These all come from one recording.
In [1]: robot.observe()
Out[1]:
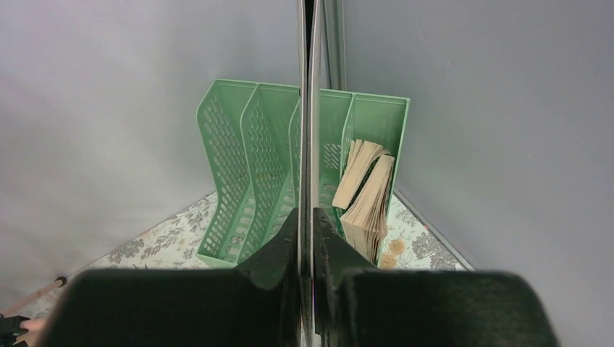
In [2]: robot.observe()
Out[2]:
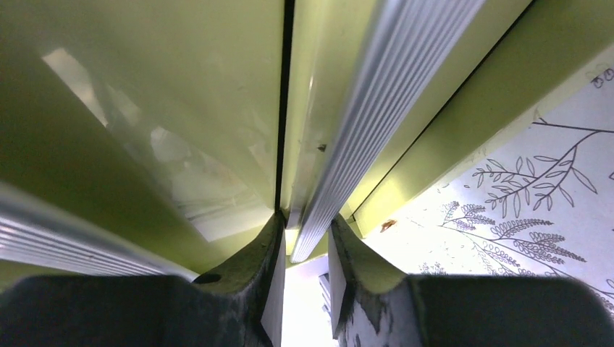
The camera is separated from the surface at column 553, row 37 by 9.2 cm.
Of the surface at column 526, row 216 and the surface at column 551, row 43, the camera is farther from the surface at column 526, row 216.
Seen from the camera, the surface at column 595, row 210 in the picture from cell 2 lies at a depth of 9.2 cm.
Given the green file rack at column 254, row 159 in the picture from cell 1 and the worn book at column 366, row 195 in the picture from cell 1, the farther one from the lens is the green file rack.
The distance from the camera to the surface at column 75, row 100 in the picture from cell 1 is 44.2 cm.
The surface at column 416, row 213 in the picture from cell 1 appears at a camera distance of 65.3 cm.
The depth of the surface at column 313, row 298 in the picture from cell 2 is 58.9 cm.
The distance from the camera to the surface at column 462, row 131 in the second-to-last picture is 44.9 cm.
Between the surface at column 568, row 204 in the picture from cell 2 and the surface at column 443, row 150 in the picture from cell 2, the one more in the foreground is the surface at column 568, row 204 in the picture from cell 2.
